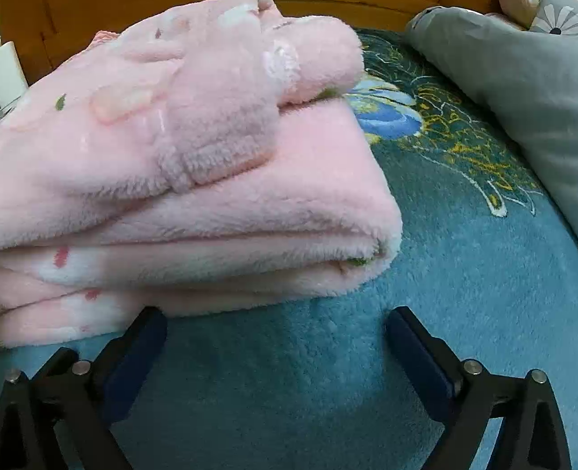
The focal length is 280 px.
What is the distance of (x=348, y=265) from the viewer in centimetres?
9.6

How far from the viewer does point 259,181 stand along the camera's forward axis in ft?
0.242

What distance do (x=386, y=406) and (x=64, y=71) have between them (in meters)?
0.280

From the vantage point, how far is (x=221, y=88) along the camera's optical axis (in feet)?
0.202

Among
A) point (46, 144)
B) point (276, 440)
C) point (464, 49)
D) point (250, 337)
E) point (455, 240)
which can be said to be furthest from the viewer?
point (464, 49)

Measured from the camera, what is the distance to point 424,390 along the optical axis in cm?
7.2

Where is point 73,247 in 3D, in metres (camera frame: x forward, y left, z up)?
(0.076, 0.077, -0.005)

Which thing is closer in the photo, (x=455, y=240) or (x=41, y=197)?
(x=41, y=197)

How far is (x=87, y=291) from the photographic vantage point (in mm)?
86

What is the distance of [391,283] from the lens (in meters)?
0.116

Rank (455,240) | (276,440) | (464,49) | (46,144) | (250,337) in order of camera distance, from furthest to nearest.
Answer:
1. (464,49)
2. (455,240)
3. (250,337)
4. (276,440)
5. (46,144)

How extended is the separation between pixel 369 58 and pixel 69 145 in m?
0.350

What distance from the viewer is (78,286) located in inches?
3.22

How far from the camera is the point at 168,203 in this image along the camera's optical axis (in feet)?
0.237

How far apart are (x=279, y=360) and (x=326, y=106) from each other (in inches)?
3.75

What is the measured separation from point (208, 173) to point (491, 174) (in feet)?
0.681

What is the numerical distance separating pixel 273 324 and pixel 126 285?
0.059m

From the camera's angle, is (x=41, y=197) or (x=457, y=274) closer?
(x=41, y=197)

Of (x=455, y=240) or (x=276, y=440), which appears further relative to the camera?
(x=455, y=240)

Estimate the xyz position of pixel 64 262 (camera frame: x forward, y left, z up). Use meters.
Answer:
(0.076, 0.083, -0.011)

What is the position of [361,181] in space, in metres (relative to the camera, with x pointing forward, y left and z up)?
(0.080, -0.022, 0.016)

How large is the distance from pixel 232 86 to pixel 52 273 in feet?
0.310

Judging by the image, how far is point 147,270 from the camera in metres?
0.081
